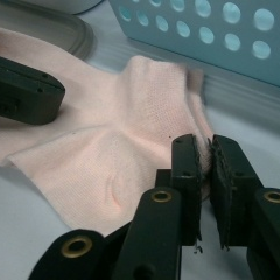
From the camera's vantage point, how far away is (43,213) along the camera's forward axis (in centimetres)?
12.7

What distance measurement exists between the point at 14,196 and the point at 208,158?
0.331 ft

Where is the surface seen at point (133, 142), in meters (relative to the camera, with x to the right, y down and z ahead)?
(-0.002, 0.001, 0.108)

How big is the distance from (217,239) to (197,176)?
3.8 centimetres

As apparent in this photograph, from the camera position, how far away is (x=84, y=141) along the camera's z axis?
0.376 ft

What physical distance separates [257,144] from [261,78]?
0.037 m

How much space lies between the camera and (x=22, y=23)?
23.7cm

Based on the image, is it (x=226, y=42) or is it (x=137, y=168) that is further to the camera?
(x=226, y=42)

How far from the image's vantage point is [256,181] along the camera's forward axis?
6.7 centimetres

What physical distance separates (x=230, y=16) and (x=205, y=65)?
40 millimetres

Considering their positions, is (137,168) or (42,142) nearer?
(137,168)

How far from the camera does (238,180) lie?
6.7cm

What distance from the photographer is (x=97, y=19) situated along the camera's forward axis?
0.211 m

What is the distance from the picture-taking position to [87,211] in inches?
3.90

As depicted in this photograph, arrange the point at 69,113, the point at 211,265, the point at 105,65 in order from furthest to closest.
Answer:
the point at 105,65 → the point at 69,113 → the point at 211,265

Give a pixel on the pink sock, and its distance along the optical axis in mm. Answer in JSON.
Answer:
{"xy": [126, 134], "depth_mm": 113}

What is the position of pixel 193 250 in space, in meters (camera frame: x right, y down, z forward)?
(0.021, 0.043, 0.096)

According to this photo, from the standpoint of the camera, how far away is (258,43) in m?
0.109
